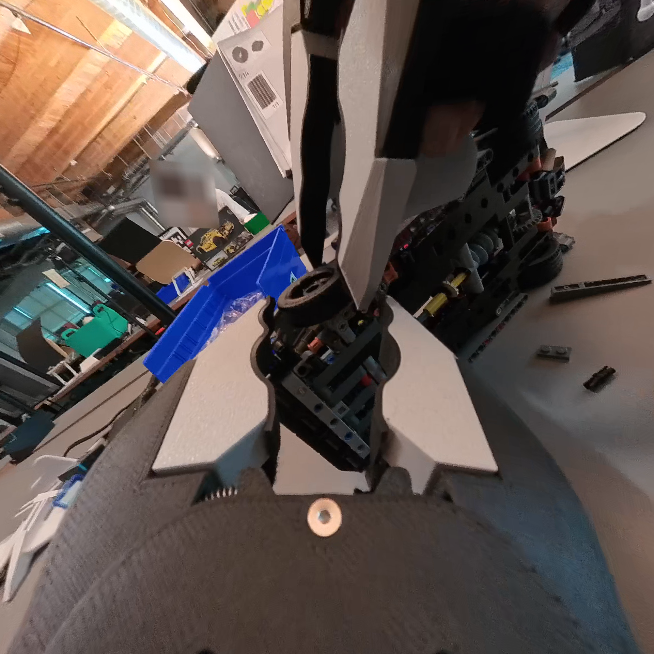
Which is farther out, the spot at (424, 171) or the spot at (306, 378)?
A. the spot at (306, 378)
B. the spot at (424, 171)
A
depth of the spot at (16, 22)
A. 468.9 inches
B. 222.2 inches
C. 989.5 inches
D. 105.3 inches
D
Distance between the spot at (249, 373) and the spot at (306, 378) please
A. 1.2 inches
B. 2.5 inches
C. 5.2 inches
B
What depth does the camera see the spot at (172, 36) at?
A. 581.6 inches
B. 132.2 inches
C. 277.3 inches
B
Work out how far the spot at (249, 373) is from the camera's viewpoint.
A. 1.8 inches
B. 3.4 inches
C. 6.4 inches
B
distance the spot at (16, 22) and the spot at (172, 36)
A. 13.2 inches
B. 118.9 inches
C. 57.1 inches
D. 27.4 inches
C
Can you measure the spot at (517, 431) to the spot at (132, 331)?
A. 102.3 inches
B. 183.5 inches
A
Distance of the spot at (517, 431) from the lens?
A. 2.7 inches
B. 1.3 inches
A
